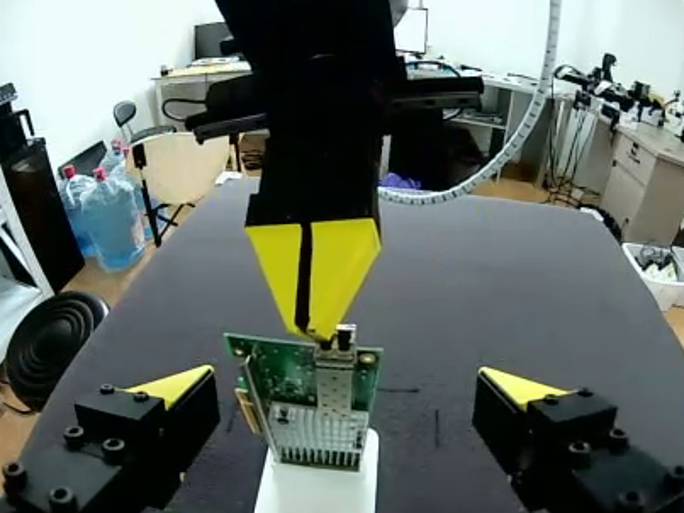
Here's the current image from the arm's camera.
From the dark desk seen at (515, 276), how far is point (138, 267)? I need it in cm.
171.8
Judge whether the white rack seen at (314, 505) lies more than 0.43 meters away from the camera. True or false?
False.
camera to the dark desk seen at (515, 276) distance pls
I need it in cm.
40.2
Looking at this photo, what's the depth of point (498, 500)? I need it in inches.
7.8
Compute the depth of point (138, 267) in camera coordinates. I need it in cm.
159.3
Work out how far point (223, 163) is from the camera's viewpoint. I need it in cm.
132.9
